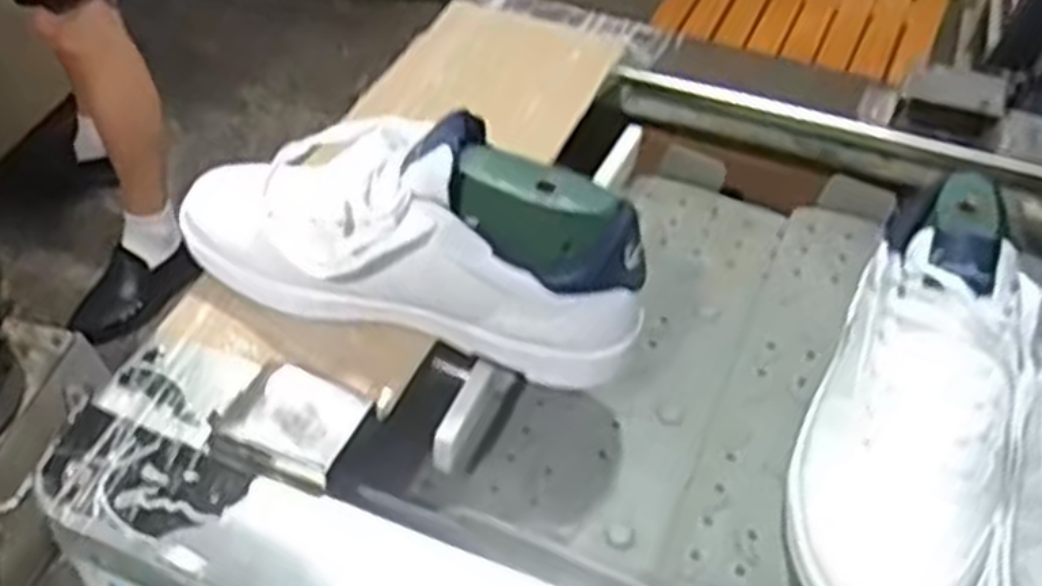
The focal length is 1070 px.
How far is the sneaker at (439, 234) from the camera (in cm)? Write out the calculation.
Edges: (183, 198), (643, 325)
Actual span across the view ~ 27.2 cm
Span in pixels = sqrt((643 - 183)**2 + (325 - 198)**2) = 477 px
Depth = focal length * actual span / span in pixels = 1070 * 27.2 / 477 = 61.0 cm
